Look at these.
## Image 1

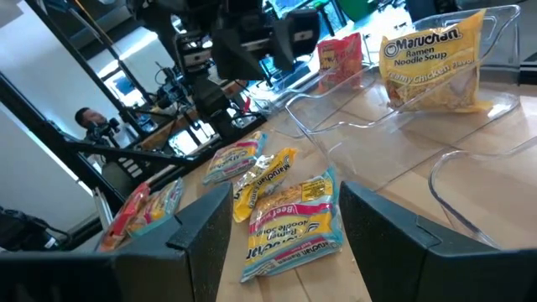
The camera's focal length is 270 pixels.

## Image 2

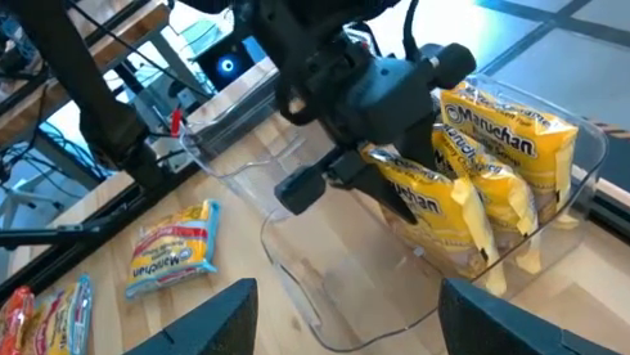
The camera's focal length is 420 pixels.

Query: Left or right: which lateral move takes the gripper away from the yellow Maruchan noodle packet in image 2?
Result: left
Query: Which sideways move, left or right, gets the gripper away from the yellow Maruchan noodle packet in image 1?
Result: left
